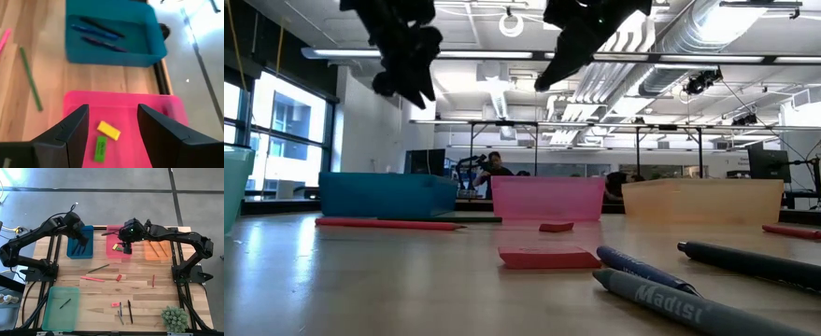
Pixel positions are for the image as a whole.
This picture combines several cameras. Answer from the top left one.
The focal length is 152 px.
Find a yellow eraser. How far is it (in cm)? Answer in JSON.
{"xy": [108, 129], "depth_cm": 32.2}
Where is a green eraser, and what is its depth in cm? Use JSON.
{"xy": [100, 149], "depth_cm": 30.4}
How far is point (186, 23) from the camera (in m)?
2.162
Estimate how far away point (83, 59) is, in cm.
36.7
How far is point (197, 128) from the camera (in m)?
1.452
